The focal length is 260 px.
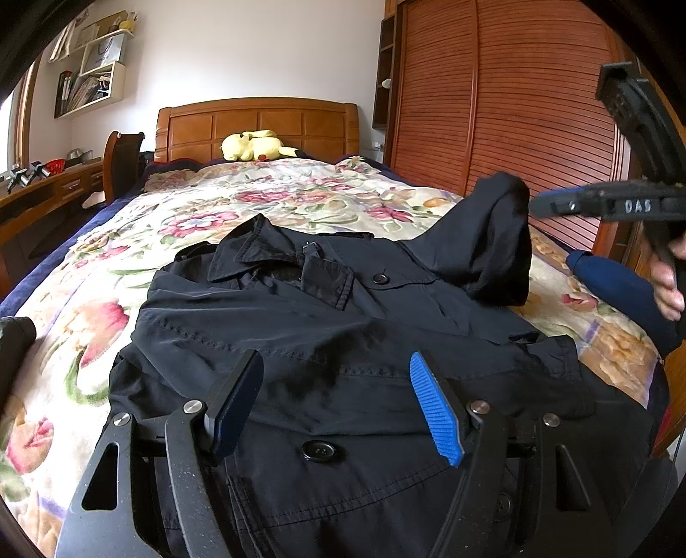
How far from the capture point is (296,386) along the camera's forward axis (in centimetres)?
18.3

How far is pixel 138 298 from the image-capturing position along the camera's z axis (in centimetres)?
28.9

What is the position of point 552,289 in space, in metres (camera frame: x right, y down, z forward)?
(0.426, 0.002, 0.392)

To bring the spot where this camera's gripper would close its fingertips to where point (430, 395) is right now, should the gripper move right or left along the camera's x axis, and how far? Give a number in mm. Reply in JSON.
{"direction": "right", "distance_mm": 35}

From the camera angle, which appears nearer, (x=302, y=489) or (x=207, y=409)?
(x=207, y=409)

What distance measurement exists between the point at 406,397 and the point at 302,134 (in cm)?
177.0

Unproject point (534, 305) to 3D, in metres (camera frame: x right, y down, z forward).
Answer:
(0.328, 0.028, 0.348)

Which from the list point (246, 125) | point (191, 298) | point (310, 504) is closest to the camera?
point (310, 504)

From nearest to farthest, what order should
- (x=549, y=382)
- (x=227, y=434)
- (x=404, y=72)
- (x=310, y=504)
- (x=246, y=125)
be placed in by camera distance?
(x=227, y=434)
(x=310, y=504)
(x=549, y=382)
(x=404, y=72)
(x=246, y=125)

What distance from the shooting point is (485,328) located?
0.915ft

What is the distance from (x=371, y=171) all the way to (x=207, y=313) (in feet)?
4.573

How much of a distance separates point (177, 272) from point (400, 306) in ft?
0.972

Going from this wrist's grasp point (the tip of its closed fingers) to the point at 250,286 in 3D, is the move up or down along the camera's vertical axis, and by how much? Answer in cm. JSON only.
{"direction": "up", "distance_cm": 3.7}

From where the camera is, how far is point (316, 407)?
0.569ft

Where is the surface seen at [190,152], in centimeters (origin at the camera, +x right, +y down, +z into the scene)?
(-92.0, -85.6, 132.2)

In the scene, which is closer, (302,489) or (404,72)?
(302,489)

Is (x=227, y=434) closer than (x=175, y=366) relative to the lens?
Yes

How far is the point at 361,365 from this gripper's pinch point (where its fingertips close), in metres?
0.089

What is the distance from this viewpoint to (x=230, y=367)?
18.8 cm

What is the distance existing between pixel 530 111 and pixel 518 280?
812 millimetres

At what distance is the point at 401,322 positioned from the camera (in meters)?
0.292

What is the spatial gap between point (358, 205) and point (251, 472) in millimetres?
705

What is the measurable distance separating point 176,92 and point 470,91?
1737 millimetres

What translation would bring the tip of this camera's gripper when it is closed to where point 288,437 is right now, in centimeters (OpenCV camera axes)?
(-3.1, 6.3, 2.1)

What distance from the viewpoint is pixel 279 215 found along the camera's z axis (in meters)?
0.634

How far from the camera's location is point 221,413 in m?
0.069

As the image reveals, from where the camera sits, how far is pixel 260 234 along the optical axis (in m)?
0.446
